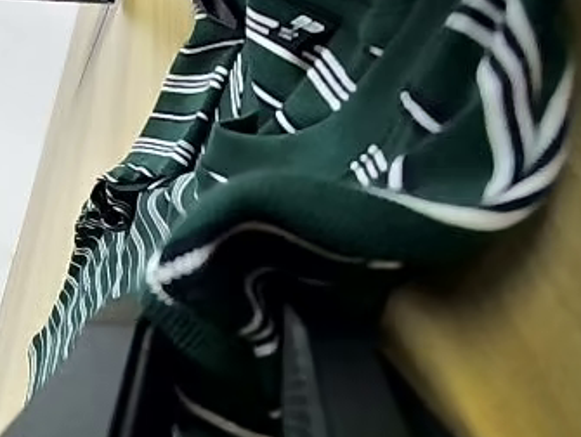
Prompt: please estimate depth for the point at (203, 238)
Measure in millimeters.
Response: 75

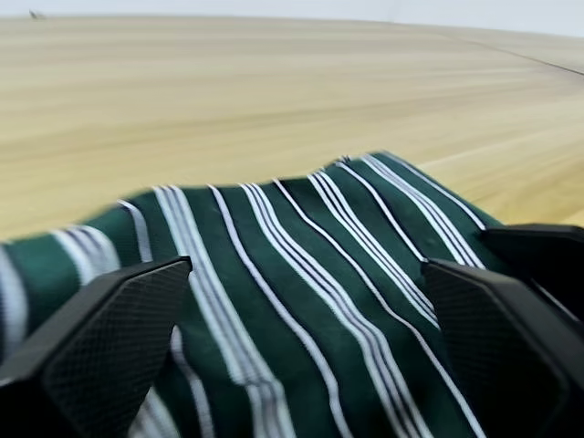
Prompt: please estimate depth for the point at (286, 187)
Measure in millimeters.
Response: 169

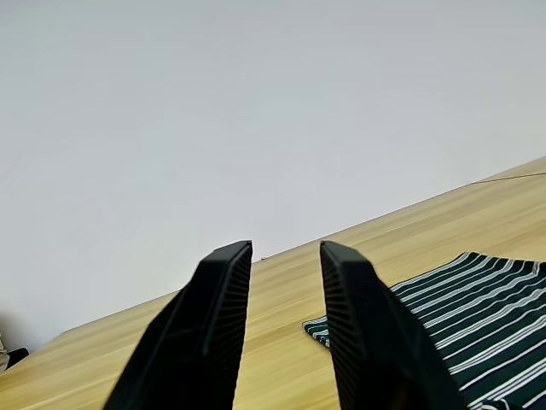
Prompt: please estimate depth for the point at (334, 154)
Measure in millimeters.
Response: 750

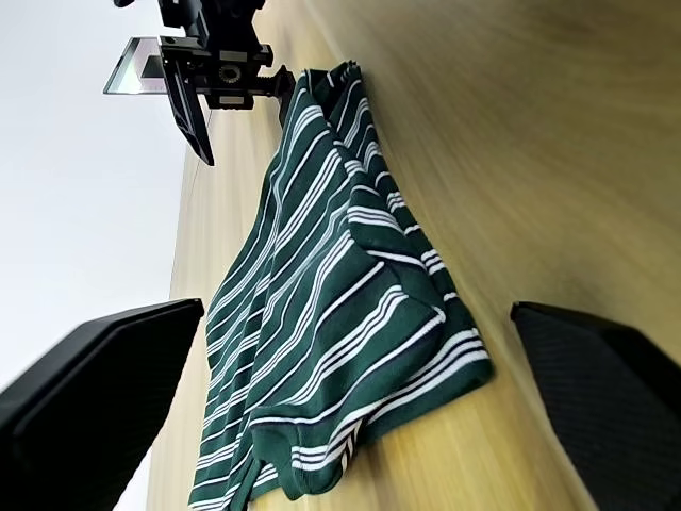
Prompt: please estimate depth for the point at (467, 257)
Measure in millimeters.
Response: 118

